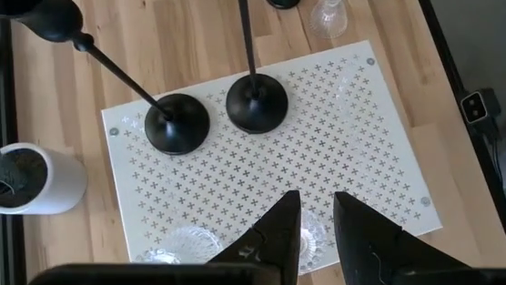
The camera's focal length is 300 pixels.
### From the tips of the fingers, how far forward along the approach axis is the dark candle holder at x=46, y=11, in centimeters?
5.0cm.

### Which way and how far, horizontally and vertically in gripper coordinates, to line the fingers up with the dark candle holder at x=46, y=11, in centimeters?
Left: 12.1cm, up: 7.3cm.

